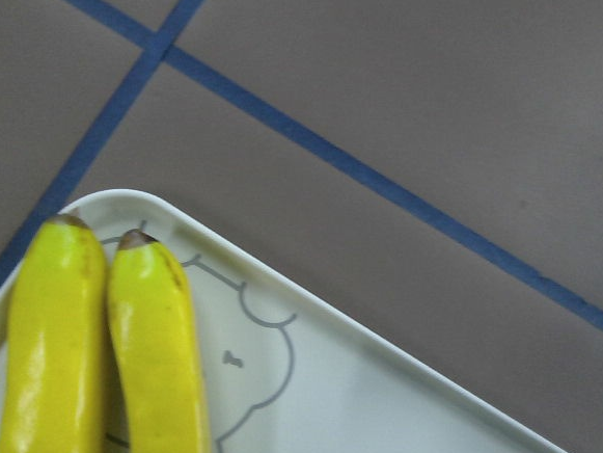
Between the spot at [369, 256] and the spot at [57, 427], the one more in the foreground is the spot at [57, 427].
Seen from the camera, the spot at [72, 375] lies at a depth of 7.1 in.
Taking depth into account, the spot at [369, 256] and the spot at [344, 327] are 1.5 in apart.
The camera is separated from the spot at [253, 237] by 9.2 in.
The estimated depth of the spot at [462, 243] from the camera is 10.0 in.
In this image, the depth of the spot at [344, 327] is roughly 9.1 in.
